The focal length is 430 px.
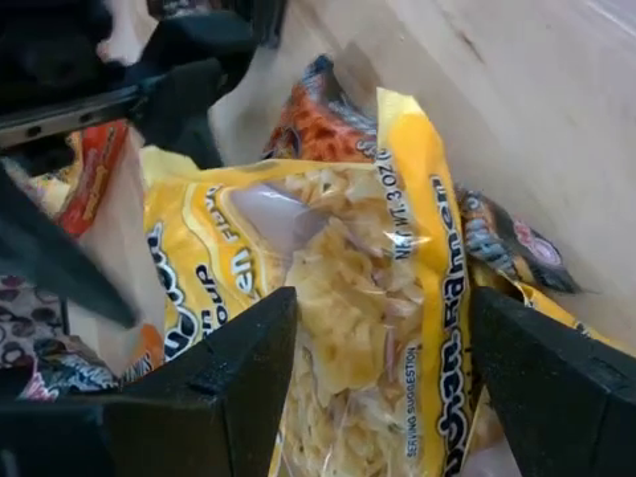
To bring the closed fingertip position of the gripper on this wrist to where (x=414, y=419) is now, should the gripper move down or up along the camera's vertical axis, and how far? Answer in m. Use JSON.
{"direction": "down", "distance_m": 0.023}

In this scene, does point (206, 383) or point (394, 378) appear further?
point (394, 378)

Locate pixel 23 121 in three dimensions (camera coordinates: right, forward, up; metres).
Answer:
(-0.105, 0.163, 0.042)

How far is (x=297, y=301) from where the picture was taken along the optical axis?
0.11 m

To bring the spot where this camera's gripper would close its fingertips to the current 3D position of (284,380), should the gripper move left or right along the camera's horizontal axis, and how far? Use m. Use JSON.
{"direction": "left", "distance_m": 0.026}

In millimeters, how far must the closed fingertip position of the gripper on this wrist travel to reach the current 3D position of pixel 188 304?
56

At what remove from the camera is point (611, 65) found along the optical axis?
9.9 cm

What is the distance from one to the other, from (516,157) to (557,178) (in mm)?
13

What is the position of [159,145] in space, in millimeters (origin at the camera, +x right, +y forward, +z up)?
(-63, 178, 37)

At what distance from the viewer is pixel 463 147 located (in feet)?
0.41

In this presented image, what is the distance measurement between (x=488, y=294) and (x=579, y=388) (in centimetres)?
3.6

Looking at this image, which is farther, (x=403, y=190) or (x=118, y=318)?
(x=118, y=318)

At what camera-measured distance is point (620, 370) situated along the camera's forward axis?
0.06 meters

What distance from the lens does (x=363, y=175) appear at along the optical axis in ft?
0.33

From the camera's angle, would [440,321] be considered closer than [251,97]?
Yes

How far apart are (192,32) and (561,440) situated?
0.18 meters

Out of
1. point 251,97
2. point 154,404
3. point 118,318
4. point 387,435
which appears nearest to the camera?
point 154,404

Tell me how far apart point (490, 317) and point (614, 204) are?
4.2cm

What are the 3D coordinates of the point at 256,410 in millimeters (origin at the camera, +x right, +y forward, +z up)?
(-10, 75, -29)

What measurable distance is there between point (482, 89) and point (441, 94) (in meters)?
0.01

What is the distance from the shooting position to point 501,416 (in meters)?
0.09

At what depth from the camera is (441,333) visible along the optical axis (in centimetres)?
9.8

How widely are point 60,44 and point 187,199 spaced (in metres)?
0.10

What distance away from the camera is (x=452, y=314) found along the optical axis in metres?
0.10

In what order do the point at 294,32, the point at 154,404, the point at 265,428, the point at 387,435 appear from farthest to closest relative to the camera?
the point at 294,32 → the point at 387,435 → the point at 265,428 → the point at 154,404

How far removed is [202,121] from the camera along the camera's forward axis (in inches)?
6.86

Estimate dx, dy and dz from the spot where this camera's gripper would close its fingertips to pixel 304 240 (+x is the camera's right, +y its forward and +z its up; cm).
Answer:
(-2.2, 0.1, 1.8)
